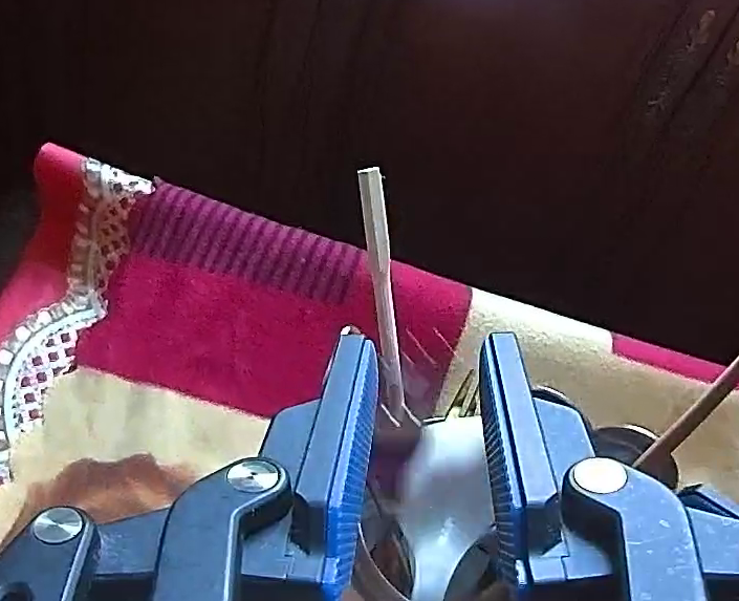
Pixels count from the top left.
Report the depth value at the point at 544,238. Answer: Approx. 80.7 cm.
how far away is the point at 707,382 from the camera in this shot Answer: Approx. 38.2 cm.
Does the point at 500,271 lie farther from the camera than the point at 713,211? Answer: Yes.
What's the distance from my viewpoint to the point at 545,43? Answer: Approx. 62.0 cm.
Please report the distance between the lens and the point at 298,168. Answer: Approx. 81.5 cm.
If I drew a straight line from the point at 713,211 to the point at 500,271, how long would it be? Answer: Approx. 29.5 cm.
